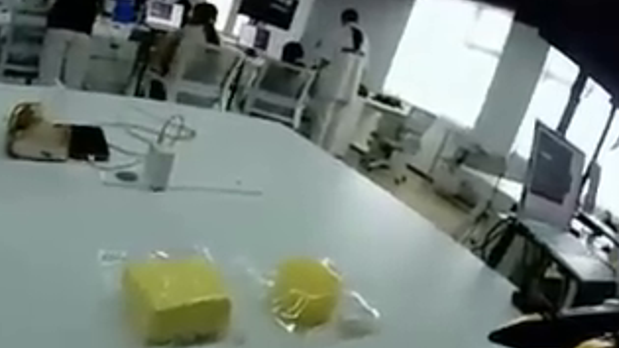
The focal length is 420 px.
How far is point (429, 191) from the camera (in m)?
4.781
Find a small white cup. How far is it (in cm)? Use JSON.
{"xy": [158, 168], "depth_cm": 63.4}
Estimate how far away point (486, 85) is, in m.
4.499
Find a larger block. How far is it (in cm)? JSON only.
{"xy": [175, 297], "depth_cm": 36.2}
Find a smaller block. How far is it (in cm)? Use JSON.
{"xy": [305, 290], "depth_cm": 45.4}
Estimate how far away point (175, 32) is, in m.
3.101
